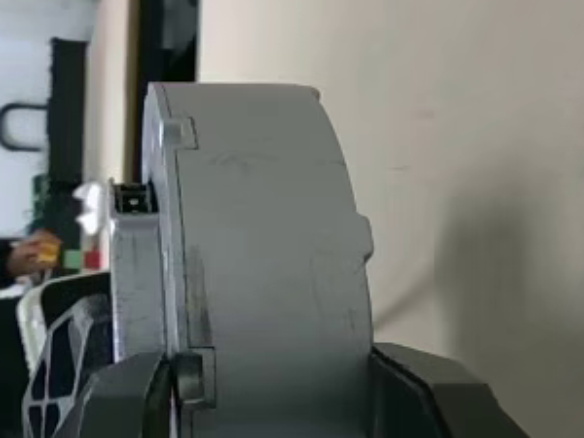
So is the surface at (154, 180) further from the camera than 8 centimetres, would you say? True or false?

true

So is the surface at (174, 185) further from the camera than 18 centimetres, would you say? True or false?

false

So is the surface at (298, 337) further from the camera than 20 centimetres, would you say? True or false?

false

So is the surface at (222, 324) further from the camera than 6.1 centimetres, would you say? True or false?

true

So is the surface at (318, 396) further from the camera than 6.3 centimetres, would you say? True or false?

true

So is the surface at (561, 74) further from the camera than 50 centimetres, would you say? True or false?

false

